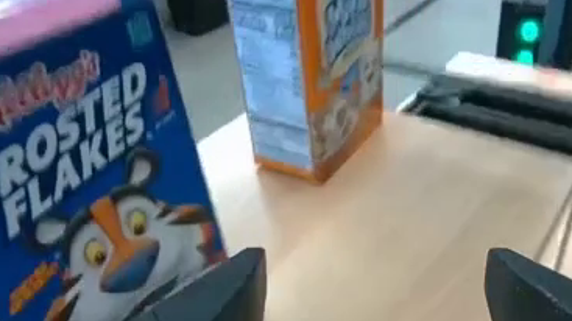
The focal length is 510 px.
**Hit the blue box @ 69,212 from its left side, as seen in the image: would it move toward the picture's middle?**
Yes

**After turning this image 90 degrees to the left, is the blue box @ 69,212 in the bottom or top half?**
Bottom

